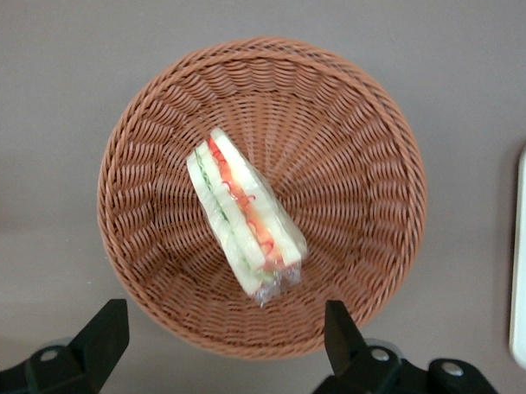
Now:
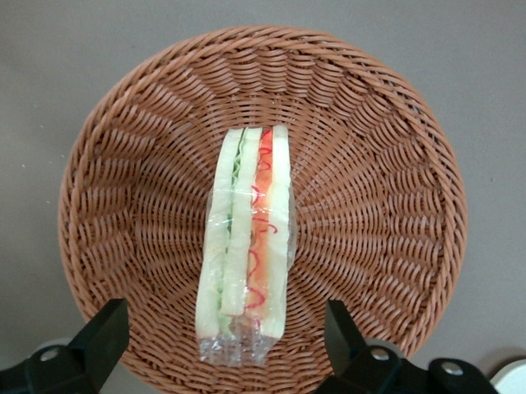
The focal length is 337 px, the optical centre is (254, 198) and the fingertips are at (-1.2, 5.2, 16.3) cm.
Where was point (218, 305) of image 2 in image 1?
[248, 268]
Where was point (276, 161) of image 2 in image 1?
[225, 154]
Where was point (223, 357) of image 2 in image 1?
[271, 295]
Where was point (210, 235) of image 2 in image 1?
[216, 231]
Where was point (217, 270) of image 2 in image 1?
[234, 248]
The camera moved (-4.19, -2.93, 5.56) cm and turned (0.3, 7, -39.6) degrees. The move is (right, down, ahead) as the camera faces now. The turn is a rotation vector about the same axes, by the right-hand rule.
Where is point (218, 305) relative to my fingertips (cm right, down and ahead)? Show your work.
In image 1: (248, 268)
Lens distortion: small
Without the rotation = (248, 268) rotated by (-0.3, -7, 39.6) degrees = (165, 237)
Shift in y = 237 - 305 = -68 px
Pixels from centre = 237 - 198 = 39 px
Depth = (focal length × move down - pixels from centre × move ahead) / shift = (337 × (-2.93) - 39 × 5.56) / (-68) = (-987.41 - 216.84) / (-68) = -1204.25 / (-68) = 17.7 cm
Right of the camera = (x - centre x) × depth / focal length = (218 - 254) × 17.7 / 337 = -1.9 cm
Down from the camera = (y - centre y) × depth / focal length = (305 - 198) × 17.7 / 337 = 5.6 cm
Offset = (right, down, depth) - fingertips = (-1.9, 5.6, 17.7) - (-1.2, 5.2, 16.3) = (-0.7, 0.4, 1.4) cm
Between the fingers? maybe
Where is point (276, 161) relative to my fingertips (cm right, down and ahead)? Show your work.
In image 1: (225, 154)
Lens distortion: small
Without the rotation = (225, 154) rotated by (-0.3, -7, 39.6) degrees = (221, 133)
Shift in x = 221 - 276 = -55 px
Pixels from centre = 221 - 254 = -33 px
Depth = (focal length × move right - pixels from centre × move ahead) / shift = (337 × (-4.19) - (-33) × 5.56) / (-55) = (-1412.03 - (-183.48)) / (-55) = -1228.55 / (-55) = 22.3 cm
Right of the camera = (x - centre x) × depth / focal length = (276 - 254) × 22.3 / 337 = 1.5 cm
Down from the camera = (y - centre y) × depth / focal length = (161 - 198) × 22.3 / 337 = -2.4 cm
Offset = (right, down, depth) - fingertips = (1.5, -2.4, 22.3) - (-1.2, 5.2, 16.3) = (2.7, -7.6, 6.0) cm
Between the fingers? no
